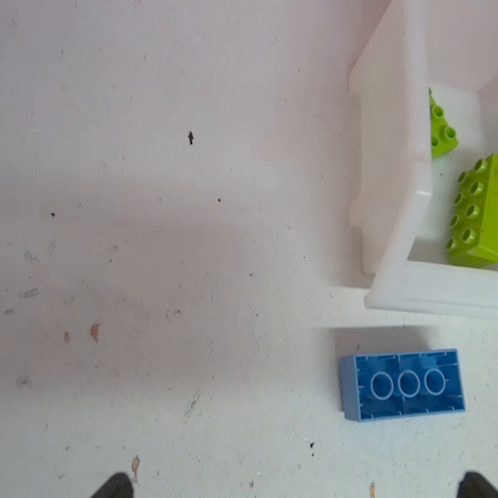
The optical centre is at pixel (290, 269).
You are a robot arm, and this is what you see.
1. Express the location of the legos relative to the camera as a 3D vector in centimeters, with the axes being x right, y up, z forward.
(5.9, -6.1, 22.8)
